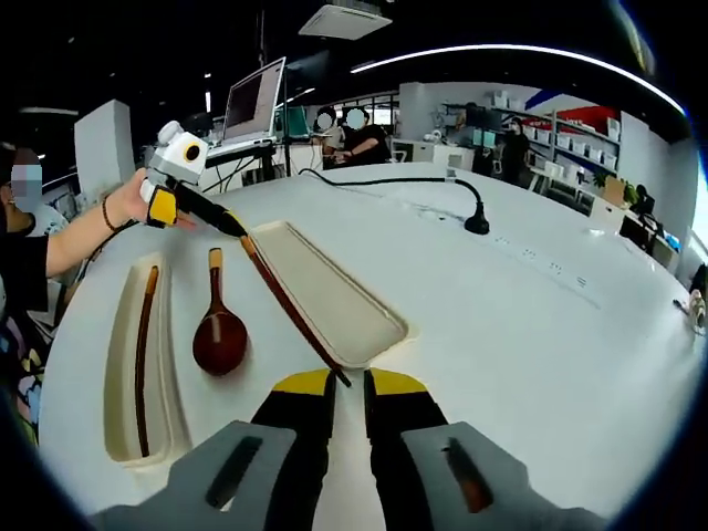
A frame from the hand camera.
Is the dark red spoon at pixel (219, 332) nearer to the camera than the laptop at pixel (252, 105), or the other way round? The dark red spoon.
Under 10 inches from the camera, the wide cream tray at pixel (332, 293)? (yes/no) Yes.
From the camera, how far is the spot at pixel (514, 120), in inches? 119.2 inches.
distance camera the spot at pixel (354, 290)
(Unit: inches) 7.4 inches.
how far is the plug at pixel (476, 225) from the wide cream tray at pixel (332, 293) in real life
(Unit: inches) 8.6 inches.
Please tell me the depth of the long reddish chopstick at pixel (288, 310) as seen from the camera. (Unit: inches) 6.7 inches.
